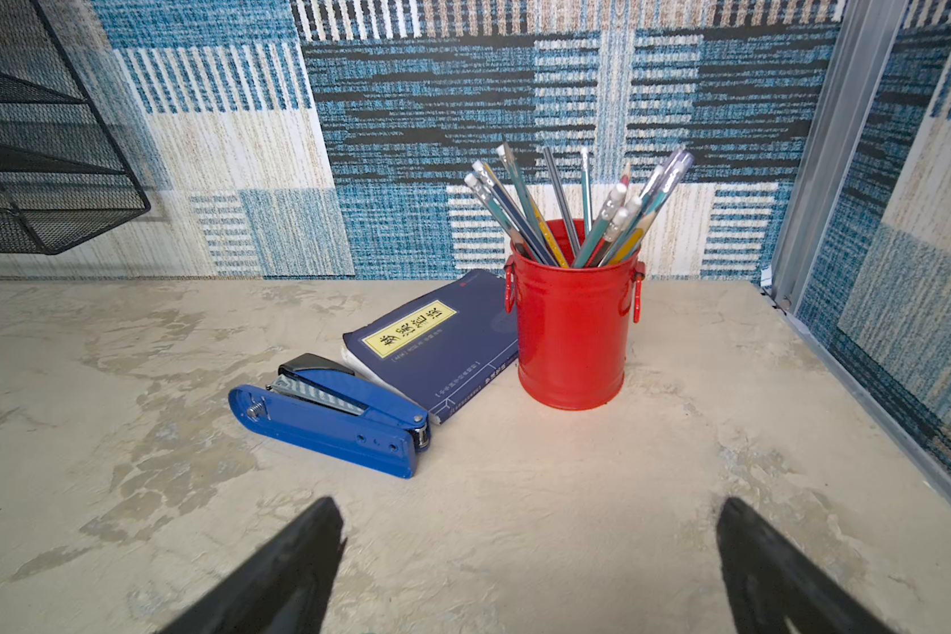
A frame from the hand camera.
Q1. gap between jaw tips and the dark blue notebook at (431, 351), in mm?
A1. 269 mm

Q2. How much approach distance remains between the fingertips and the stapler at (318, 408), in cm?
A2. 14.5 cm

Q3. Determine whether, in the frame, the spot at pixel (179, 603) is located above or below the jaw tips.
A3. below

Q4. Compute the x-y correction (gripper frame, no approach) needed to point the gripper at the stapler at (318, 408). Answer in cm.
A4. 14.2 cm left and 8.7 cm down

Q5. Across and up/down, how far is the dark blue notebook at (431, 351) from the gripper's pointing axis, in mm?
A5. 86 mm left and 102 mm down

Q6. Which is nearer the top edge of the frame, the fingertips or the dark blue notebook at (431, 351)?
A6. the dark blue notebook at (431, 351)

